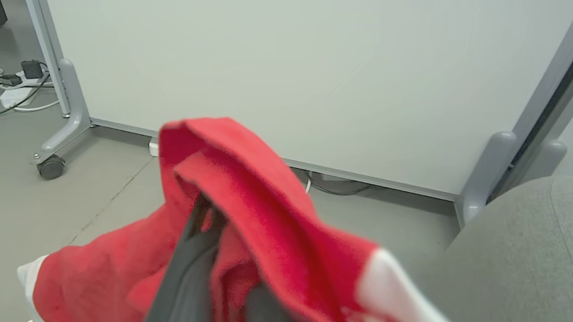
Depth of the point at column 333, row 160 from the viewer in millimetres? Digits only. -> 773
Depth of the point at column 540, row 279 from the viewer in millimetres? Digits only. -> 316
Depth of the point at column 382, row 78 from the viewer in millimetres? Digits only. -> 644
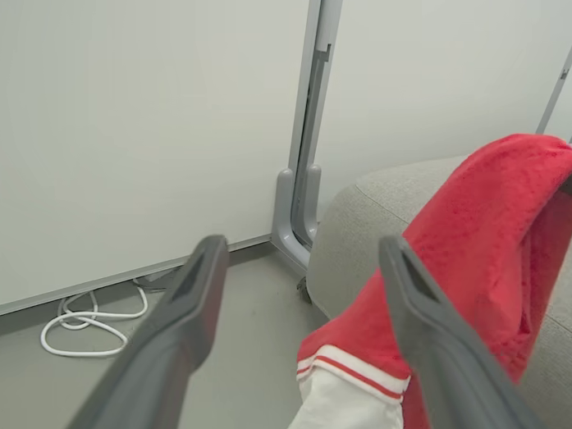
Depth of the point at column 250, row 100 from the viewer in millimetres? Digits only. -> 757
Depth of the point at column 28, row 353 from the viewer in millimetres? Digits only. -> 694
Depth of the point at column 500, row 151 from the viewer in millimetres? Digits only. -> 200
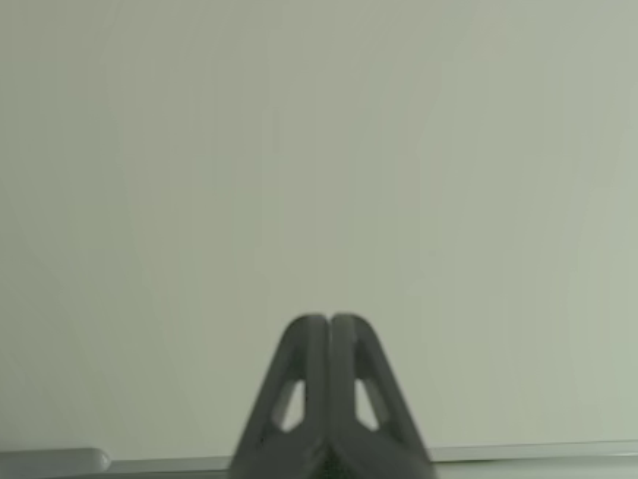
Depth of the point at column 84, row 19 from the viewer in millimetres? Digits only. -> 647
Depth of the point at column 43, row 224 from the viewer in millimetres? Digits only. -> 749
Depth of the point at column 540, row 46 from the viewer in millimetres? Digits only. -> 650
